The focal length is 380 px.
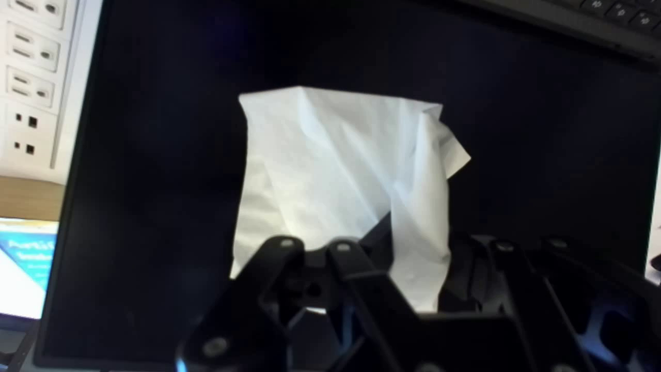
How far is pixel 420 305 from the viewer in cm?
14.6

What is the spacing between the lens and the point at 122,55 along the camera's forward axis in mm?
173

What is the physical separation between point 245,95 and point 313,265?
0.337 feet

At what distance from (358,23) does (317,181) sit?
0.308 ft

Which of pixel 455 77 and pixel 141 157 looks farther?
pixel 455 77

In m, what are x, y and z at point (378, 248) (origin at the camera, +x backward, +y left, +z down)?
(-0.136, -0.016, 0.022)

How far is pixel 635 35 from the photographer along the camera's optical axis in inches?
9.31

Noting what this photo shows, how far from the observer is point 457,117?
0.232m

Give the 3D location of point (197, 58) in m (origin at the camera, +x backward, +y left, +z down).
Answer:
(-0.184, 0.066, -0.063)

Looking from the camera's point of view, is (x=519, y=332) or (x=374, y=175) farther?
(x=374, y=175)

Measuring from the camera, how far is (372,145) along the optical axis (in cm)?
16.7

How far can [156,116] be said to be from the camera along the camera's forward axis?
17.9 cm

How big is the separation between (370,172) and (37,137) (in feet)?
0.940

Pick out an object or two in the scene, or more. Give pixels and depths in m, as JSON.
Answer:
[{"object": "white napkin", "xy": [336, 165], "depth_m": 0.173}, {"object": "laptop screen", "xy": [155, 181], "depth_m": 0.181}]

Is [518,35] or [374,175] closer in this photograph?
[374,175]

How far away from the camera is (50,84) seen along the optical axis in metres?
0.262

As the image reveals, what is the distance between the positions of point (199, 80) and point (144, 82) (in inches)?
0.96

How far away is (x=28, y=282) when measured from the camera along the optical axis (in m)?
0.490
